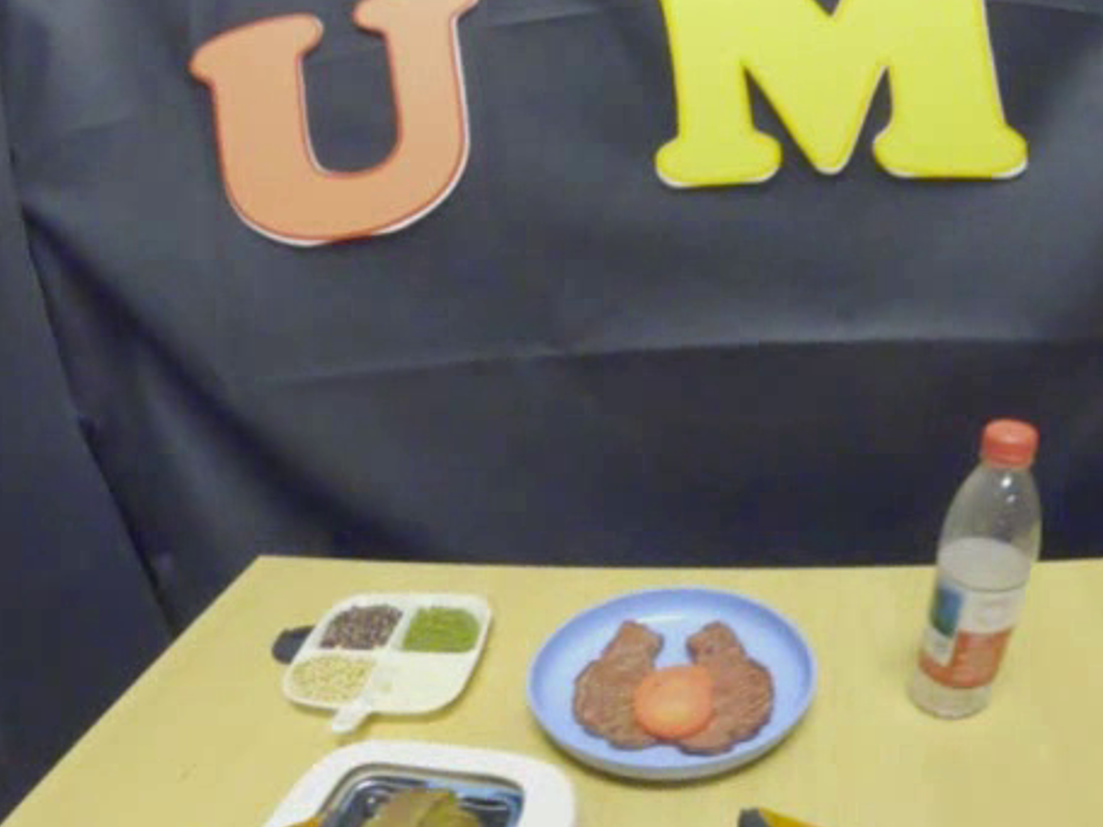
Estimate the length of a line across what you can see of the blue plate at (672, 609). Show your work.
True size ≈ 20.8 cm
Edges: (529, 683), (813, 683)
Apparent size = 813 - 529 = 284 px
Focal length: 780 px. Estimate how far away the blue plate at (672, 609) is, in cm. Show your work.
Distance from the camera = focal length · true size / apparent size = 780 · 20.8 / 284 = 57.1 cm
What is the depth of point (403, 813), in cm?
22.0
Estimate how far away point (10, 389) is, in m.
0.735
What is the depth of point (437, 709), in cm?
56.0
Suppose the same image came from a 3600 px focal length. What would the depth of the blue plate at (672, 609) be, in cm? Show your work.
Distance from the camera = focal length · true size / apparent size = 3600 · 20.8 / 284 = 263.7 cm
